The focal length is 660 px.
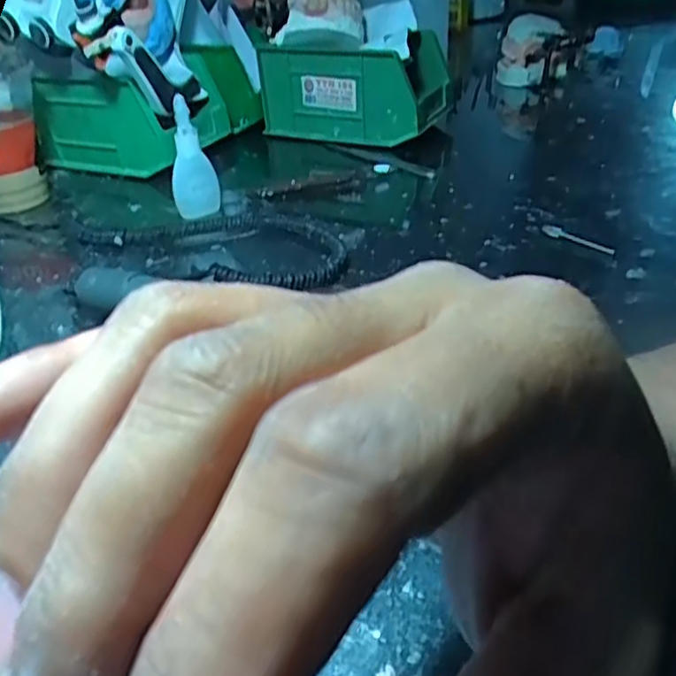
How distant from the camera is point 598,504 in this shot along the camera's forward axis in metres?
0.10

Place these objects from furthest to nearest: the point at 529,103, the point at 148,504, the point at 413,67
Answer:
the point at 529,103 → the point at 413,67 → the point at 148,504

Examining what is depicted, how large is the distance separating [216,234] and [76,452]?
1.332 ft

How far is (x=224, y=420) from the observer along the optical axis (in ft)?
0.25

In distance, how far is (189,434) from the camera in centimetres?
7.5

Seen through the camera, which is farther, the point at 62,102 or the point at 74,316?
the point at 62,102

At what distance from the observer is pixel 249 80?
0.67m

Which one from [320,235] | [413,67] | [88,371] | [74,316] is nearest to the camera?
[88,371]

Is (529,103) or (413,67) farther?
(529,103)

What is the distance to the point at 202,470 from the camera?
2.91 inches

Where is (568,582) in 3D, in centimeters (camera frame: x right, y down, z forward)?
(3.5, 3.7, 9.9)

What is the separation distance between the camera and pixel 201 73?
62.3cm

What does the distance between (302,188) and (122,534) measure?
1.627 feet

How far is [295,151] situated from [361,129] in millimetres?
72

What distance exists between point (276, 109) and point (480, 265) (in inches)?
13.47

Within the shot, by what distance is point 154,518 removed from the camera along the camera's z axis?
0.07 meters

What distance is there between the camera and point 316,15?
2.096 feet

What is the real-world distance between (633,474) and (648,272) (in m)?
0.33

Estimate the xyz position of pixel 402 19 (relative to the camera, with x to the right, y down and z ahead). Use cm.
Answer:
(6.2, -31.0, 63.9)

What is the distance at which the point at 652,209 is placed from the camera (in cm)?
46.2

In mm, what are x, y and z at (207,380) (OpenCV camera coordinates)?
(-15, 5, 77)

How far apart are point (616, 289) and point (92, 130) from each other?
1.539 feet

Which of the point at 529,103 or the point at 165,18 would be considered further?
the point at 529,103
